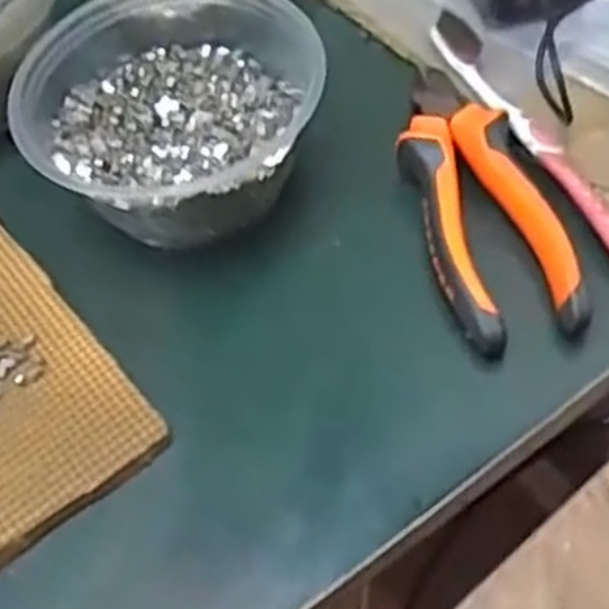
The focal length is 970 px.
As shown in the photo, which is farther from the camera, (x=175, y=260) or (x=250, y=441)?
(x=175, y=260)

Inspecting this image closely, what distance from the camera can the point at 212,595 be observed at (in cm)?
34.8

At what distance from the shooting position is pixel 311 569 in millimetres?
350

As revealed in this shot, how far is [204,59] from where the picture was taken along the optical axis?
472 millimetres

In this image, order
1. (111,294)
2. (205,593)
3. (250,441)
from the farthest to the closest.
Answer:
(111,294) → (250,441) → (205,593)

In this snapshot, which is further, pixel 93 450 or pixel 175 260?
pixel 175 260

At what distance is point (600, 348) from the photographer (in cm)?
40.2

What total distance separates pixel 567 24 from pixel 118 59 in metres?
0.227

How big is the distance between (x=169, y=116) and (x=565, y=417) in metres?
0.229

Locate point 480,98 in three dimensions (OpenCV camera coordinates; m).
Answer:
(0.083, -0.097, 0.460)

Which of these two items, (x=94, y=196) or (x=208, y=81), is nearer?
(x=94, y=196)

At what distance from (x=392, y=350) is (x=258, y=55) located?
164 mm

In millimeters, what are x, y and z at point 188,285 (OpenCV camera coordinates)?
(-53, -9, 440)

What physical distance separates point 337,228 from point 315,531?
148 millimetres

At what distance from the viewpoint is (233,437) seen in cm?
38.7

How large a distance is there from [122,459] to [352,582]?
10.2cm

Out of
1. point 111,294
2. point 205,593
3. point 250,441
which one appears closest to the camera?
point 205,593

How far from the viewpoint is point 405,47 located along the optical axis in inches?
19.66

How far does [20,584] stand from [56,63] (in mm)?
237

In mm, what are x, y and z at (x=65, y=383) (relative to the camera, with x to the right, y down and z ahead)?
(-99, 33, 400)

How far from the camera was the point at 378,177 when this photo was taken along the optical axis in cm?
45.1

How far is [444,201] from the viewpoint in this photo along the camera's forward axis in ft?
1.381

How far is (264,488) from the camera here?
0.370 metres
